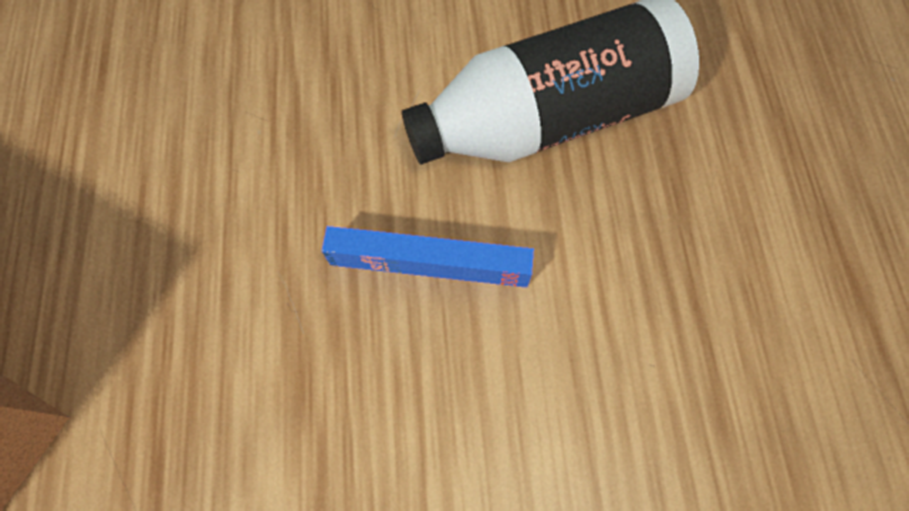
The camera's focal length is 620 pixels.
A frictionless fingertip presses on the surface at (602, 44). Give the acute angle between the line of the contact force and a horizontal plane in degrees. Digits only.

85

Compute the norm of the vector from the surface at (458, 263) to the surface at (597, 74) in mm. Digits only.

116

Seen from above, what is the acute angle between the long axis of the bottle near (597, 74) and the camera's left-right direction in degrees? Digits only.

21

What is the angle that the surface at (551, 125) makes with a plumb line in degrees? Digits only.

23

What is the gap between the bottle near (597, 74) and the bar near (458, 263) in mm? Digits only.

39

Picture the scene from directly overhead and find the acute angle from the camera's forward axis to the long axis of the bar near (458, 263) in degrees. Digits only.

81

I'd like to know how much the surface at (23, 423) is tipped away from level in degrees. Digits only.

90

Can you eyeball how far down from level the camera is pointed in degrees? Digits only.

70

